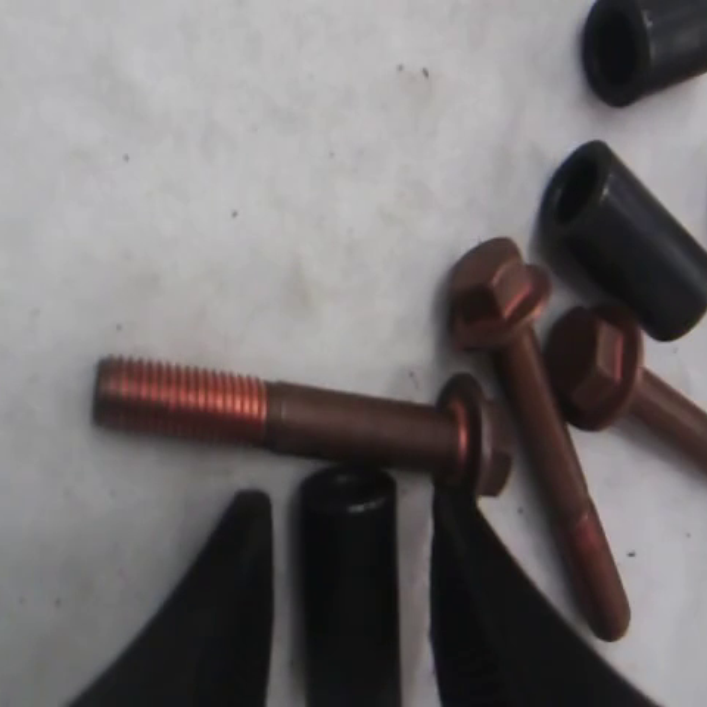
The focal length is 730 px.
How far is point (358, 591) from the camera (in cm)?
10.8
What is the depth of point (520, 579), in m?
0.094
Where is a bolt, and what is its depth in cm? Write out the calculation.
Position in the image: (458, 441)
Edges: (97, 366), (510, 441)
Size in pixels = sqrt((510 - 97)**2 + (441 - 366)**2) = 420 px
Physical size ~ 6.4 cm
Depth = focal length * physical size / size in pixels = 730 * 6.4 / 420 = 11.1 cm
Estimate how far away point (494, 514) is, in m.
0.130
